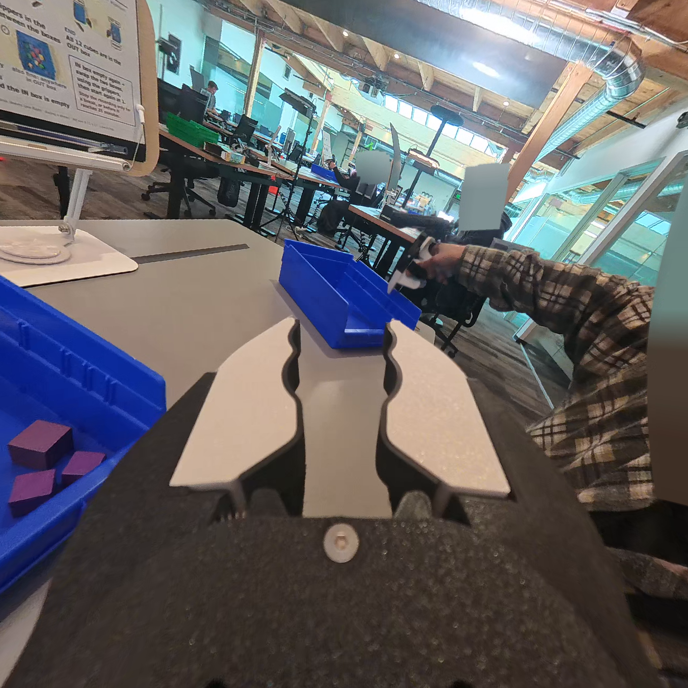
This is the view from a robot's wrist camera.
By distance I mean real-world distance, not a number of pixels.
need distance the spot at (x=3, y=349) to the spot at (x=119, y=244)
0.371 meters.
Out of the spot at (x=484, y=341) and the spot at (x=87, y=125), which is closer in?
The spot at (x=87, y=125).
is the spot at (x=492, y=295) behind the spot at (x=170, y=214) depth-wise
No.
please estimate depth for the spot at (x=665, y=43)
2.553 meters.
